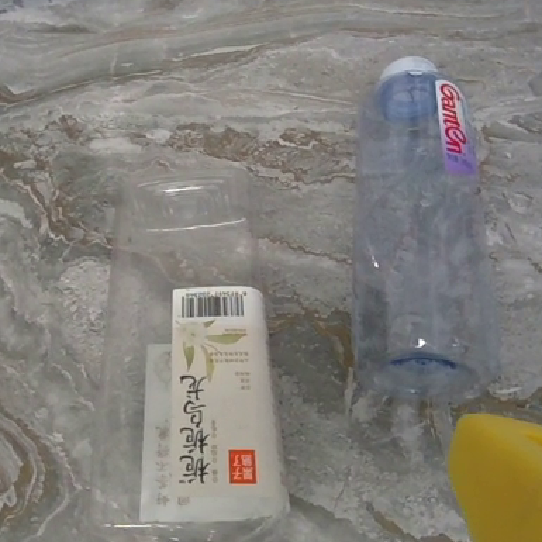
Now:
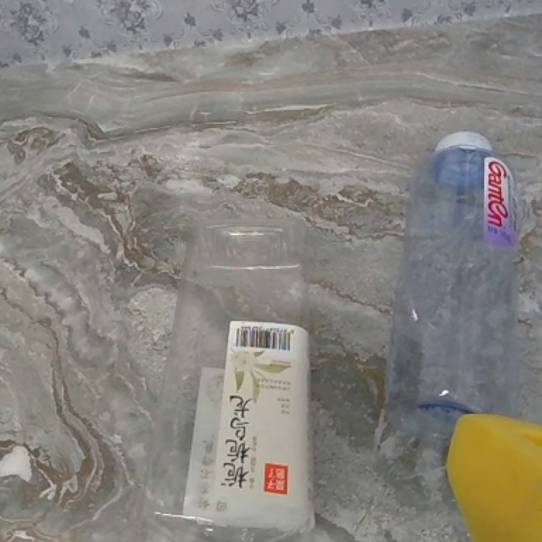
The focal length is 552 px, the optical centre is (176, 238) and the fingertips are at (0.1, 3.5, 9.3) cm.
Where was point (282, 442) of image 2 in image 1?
[245, 423]
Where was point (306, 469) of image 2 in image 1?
[275, 450]
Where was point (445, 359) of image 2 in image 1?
[412, 305]
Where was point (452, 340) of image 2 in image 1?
[417, 284]
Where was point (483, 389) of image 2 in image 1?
[455, 333]
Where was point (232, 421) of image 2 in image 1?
[186, 405]
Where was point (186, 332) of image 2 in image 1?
[126, 307]
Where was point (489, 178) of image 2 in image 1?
[442, 102]
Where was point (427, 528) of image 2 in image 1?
[411, 494]
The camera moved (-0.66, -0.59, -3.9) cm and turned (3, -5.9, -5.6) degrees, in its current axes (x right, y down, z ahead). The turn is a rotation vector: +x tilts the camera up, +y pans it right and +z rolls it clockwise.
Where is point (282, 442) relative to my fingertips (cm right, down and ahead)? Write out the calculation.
In image 1: (245, 423)
Lens distortion: small
Without the rotation = (245, 423) rotated by (-3, 5.9, 5.6) degrees = (285, 468)
Parallax in y = 468 - 442 = 26 px
Pixels from centre = 468 - 238 = 230 px
Depth = (focal length · move down - pixels from centre · move ahead) / parallax = (552 · (-0.59) - 230 · (-3.9)) / 26 = (-325.68 - (-897)) / 26 = 571.32 / 26 = 22.0 cm
Right of the camera = (x - centre x) · depth / focal length = (282 - 176) · 22.0 / 552 = 4.2 cm
Down from the camera = (y - centre y) · depth / focal length = (442 - 238) · 22.0 / 552 = 8.1 cm
Offset = (right, down, depth) - fingertips = (4.2, 8.1, 22.0) - (0.1, 3.5, 9.3) = (4.1, 4.6, 12.7) cm
Between the fingers? no
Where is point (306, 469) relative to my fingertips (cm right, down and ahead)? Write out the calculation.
In image 1: (275, 450)
Lens distortion: small
Without the rotation = (275, 450) rotated by (-3, 5.9, 5.6) degrees = (314, 501)
Parallax in y = 501 - 469 = 32 px
Pixels from centre = 501 - 238 = 263 px
Depth = (focal length · move down - pixels from centre · move ahead) / parallax = (552 · (-0.59) - 263 · (-3.9)) / 32 = (-325.68 - (-1025.7)) / 32 = 700.02 / 32 = 21.9 cm
Right of the camera = (x - centre x) · depth / focal length = (306 - 176) · 21.9 / 552 = 5.2 cm
Down from the camera = (y - centre y) · depth / focal length = (469 - 238) · 21.9 / 552 = 9.2 cm
Offset = (right, down, depth) - fingertips = (5.2, 9.2, 21.9) - (0.1, 3.5, 9.3) = (5.1, 5.7, 12.6) cm
Between the fingers? no
